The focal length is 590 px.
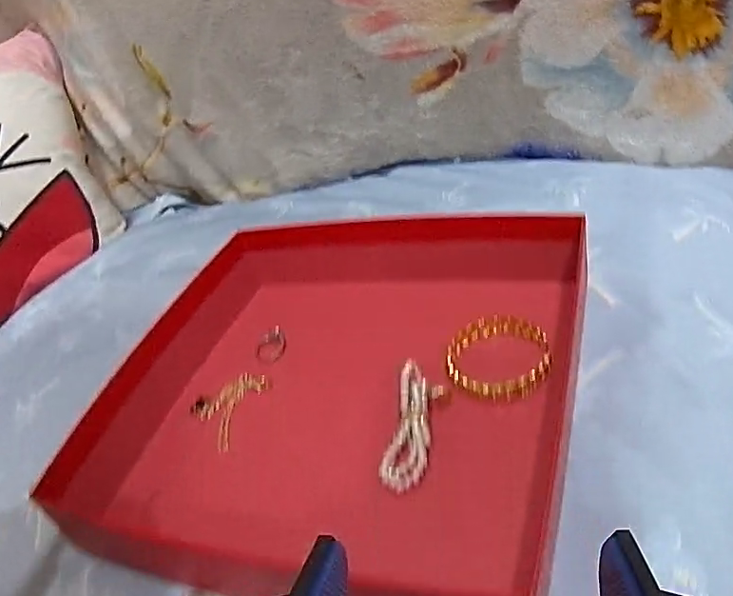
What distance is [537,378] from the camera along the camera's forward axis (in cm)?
28.9

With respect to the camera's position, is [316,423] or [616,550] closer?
[616,550]

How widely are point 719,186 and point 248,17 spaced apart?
40.9 centimetres

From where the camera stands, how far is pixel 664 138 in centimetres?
42.1

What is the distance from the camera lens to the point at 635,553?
0.093 meters

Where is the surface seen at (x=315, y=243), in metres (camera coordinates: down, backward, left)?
(-0.038, -0.406, 0.036)

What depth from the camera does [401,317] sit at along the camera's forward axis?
1.197 feet

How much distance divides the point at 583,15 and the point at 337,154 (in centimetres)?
26.6

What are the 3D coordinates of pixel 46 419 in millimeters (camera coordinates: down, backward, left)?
(77, -388, 243)

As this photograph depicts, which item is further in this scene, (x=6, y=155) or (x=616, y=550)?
(x=6, y=155)

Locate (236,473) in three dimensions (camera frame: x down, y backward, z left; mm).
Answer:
(88, -293, 70)

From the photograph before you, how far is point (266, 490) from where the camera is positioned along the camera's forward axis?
27.8 centimetres

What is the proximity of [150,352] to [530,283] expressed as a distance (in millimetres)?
238

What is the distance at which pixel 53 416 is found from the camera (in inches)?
15.33

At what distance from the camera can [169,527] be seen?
0.896 ft

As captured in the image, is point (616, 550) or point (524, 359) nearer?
point (616, 550)

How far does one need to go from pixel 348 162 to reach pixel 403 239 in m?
0.210

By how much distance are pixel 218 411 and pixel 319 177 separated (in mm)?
313

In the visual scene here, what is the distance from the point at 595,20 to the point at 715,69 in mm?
96

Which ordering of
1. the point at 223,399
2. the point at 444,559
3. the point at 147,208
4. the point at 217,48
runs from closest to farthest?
1. the point at 444,559
2. the point at 223,399
3. the point at 217,48
4. the point at 147,208

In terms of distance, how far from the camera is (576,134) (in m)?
0.455

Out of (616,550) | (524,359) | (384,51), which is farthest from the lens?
(384,51)

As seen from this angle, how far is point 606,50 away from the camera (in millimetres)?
391
